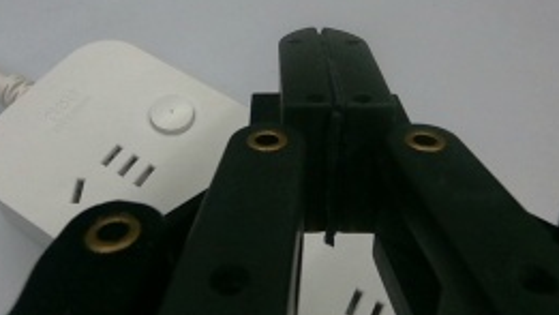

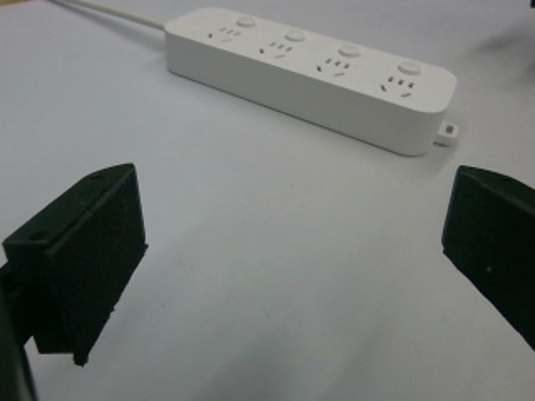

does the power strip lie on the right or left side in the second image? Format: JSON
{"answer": "right"}
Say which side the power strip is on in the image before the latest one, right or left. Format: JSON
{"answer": "left"}
